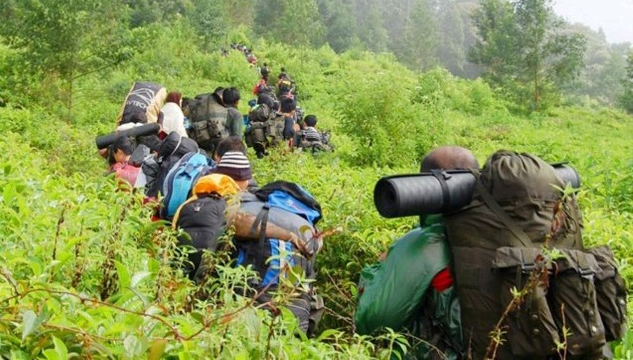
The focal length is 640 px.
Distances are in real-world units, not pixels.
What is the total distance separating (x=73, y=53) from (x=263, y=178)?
5815 millimetres

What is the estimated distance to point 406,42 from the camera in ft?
173

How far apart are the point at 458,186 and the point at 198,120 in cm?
558

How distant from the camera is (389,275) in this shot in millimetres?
2604

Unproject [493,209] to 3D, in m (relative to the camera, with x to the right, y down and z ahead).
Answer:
(0.67, 0.11, 2.43)

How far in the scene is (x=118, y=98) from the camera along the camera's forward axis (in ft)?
42.7

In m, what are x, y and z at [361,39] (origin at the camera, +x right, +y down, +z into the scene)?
(4.73, -14.70, 66.69)

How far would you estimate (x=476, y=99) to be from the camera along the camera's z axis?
23062 millimetres

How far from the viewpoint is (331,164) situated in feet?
24.5

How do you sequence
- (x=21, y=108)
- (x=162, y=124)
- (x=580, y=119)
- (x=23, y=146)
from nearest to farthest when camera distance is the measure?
(x=23, y=146) → (x=162, y=124) → (x=21, y=108) → (x=580, y=119)

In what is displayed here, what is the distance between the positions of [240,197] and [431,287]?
3.31 ft

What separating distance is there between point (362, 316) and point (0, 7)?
1693cm

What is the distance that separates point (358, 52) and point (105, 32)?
23564mm

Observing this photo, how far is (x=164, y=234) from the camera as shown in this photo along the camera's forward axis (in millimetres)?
2641

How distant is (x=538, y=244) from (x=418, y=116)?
6790mm

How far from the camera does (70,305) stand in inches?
63.8

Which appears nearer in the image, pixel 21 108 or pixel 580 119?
pixel 21 108

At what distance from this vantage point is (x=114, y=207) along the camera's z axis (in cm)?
292

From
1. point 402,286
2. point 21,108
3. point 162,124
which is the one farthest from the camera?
point 21,108

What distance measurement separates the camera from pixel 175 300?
2.13 m

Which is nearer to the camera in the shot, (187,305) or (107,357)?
(107,357)

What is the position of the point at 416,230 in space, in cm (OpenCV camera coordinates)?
(42, 21, 269)
